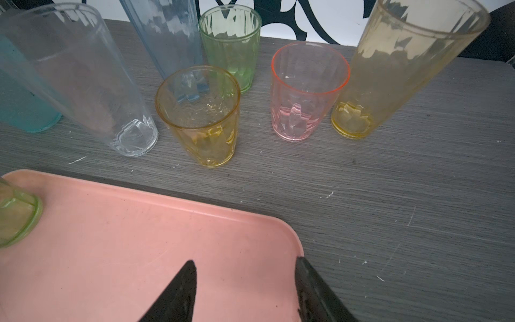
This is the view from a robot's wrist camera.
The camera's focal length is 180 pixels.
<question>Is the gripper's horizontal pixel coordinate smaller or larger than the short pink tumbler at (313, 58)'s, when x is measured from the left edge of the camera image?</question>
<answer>smaller</answer>
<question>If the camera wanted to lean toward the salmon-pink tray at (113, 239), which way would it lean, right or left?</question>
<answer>left</answer>
